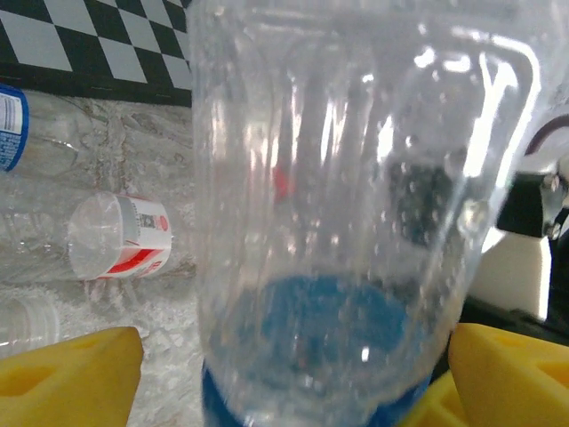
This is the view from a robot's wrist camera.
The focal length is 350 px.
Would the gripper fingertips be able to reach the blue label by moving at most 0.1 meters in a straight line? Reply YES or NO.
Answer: NO
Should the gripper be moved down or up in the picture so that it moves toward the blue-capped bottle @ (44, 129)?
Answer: up
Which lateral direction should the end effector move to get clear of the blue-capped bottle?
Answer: right
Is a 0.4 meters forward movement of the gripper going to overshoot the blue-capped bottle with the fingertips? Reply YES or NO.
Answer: YES
